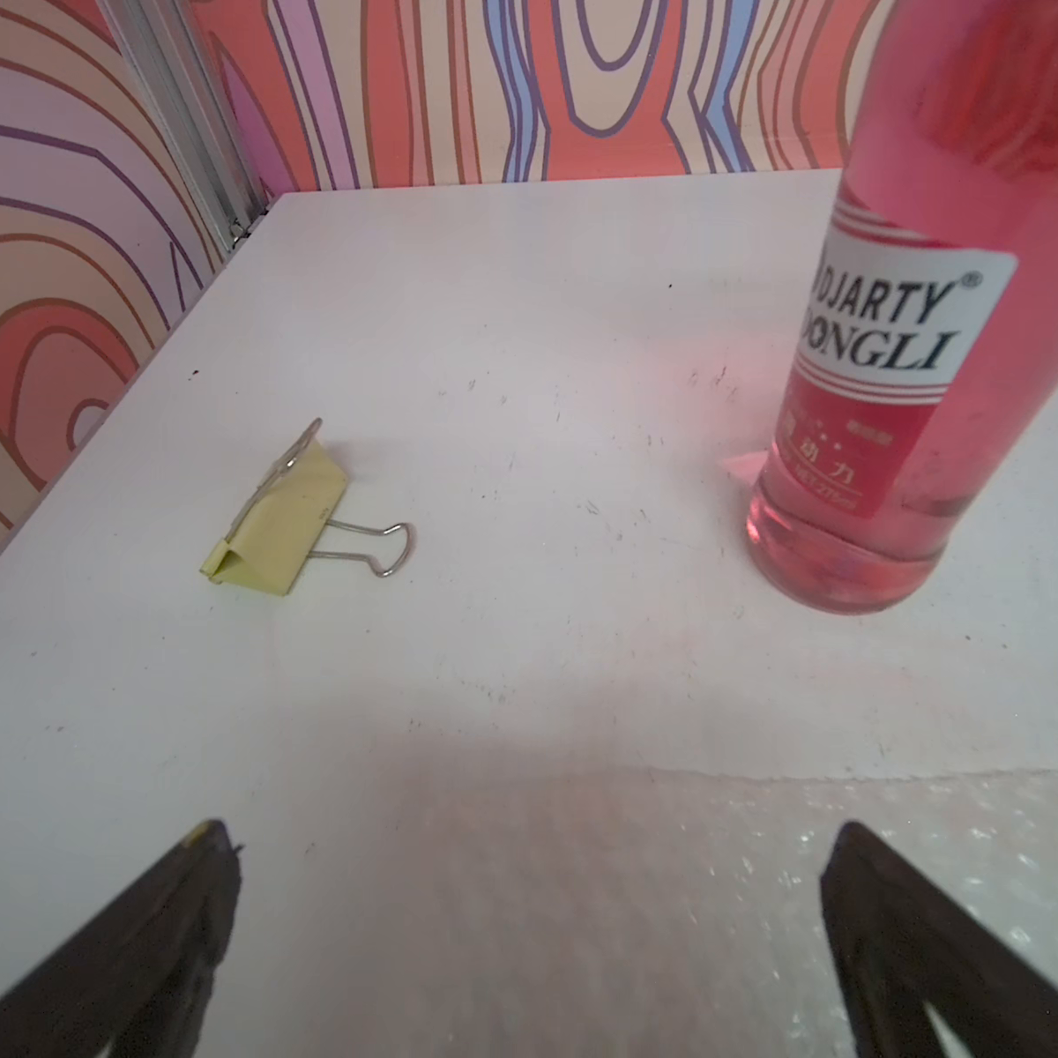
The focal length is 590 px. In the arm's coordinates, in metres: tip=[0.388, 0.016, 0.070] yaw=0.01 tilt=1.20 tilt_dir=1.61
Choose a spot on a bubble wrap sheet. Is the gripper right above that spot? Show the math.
Bubble wrap sheet: at (602, 920)
Spot straight below the gripper: (541, 929)
Offset right in the image ≈ 0.015 m
Offset up in the image ≈ 0.002 m
Image right, in the arm's axes = (cos(yaw), sin(yaw)) = (cos(0.01), sin(0.01)) = (1.000, 0.010)
Image up, in the arm's axes = (-sin(yaw), cos(yaw)) = (-0.010, 1.000)
Move = offset right × image right + offset up × image up = 0.015 × (1.000, 0.010) + 0.002 × (-0.010, 1.000) = (0.015, 0.002) m
New position = tip + move = (0.388, 0.016) + (0.015, 0.002) = (0.403, 0.018) m
Length of the move = √(0.015² + 0.002²) = 0.015 m
Lined up (within 0.02 m)? 0.015 < 0.02, so yes
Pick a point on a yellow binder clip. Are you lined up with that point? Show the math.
Yellow binder clip: at (262, 553)
Spot straight below the gripper: (541, 929)
Offset right in the image ≈ -0.092 m
Offset up in the image ≈ 0.102 m
Image right, in the arm's axes = (cos(yaw), sin(yaw)) = (cos(0.01), sin(0.01)) = (1.000, 0.010)
Image up, in the arm's axes = (-sin(yaw), cos(yaw)) = (-0.010, 1.000)
Move = offset right × image right + offset up × image up = -0.092 × (1.000, 0.010) + 0.102 × (-0.010, 1.000) = (-0.093, 0.101) m
New position = tip + move = (0.388, 0.016) + (-0.093, 0.101) = (0.295, 0.117) m
Length of the move = √((-0.093)² + 0.101²) = 0.137 m
Lined up (within 0.02 m)? 0.137 ≥ 0.02, so no
